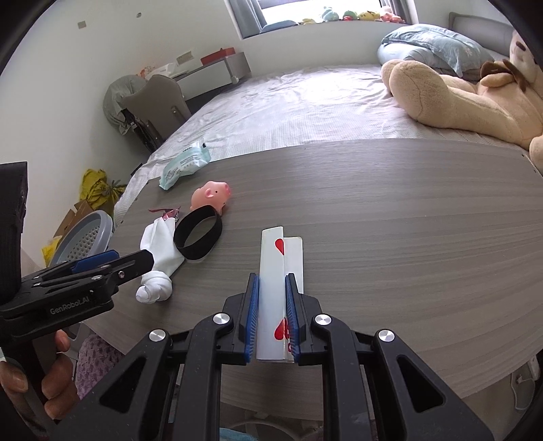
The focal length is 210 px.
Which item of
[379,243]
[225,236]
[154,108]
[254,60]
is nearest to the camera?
[379,243]

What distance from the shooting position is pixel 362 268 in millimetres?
148

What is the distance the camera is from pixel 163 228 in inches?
8.66

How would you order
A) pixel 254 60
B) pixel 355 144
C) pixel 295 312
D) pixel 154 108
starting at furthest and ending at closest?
pixel 254 60 > pixel 154 108 > pixel 355 144 > pixel 295 312

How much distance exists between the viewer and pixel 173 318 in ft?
0.541

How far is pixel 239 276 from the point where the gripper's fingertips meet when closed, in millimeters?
56

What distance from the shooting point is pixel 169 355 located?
0.190ft

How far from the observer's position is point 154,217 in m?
0.282

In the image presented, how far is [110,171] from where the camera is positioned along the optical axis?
1239mm

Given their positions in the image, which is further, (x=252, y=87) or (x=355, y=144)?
(x=252, y=87)

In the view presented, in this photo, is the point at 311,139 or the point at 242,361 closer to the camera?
the point at 242,361

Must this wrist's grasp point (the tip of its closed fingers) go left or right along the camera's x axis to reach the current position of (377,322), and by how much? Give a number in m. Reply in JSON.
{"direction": "right", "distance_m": 0.072}

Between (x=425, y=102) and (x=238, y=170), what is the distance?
0.483m

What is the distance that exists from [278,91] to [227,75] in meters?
0.495

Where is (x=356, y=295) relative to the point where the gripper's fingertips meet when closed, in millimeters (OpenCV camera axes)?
(60, 14, 8)

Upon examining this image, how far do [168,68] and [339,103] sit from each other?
47.90 inches

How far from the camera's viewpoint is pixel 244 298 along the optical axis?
0.092 metres

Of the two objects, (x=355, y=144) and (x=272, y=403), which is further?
(x=355, y=144)

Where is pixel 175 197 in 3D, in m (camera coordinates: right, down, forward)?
(-0.148, -0.045, 0.295)

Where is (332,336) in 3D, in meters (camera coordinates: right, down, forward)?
(0.021, 0.038, 0.064)

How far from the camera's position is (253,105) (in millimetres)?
811

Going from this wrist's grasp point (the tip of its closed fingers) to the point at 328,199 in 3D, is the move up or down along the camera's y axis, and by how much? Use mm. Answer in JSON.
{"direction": "up", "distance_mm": 64}

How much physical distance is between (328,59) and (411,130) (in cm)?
130.4

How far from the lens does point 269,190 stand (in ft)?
0.783

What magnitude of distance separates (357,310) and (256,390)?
0.092m

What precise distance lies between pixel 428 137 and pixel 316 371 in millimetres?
548

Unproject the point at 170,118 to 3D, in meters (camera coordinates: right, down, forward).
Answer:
(-0.676, -0.725, 1.142)
